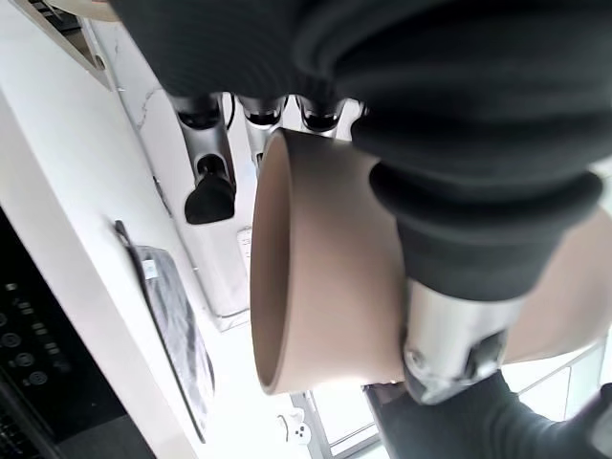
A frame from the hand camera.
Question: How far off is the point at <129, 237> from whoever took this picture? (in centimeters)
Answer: 36.0

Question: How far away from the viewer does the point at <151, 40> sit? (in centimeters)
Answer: 6.3

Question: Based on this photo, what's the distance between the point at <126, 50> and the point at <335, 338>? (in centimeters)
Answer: 84.9

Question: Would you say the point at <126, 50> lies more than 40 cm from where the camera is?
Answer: Yep

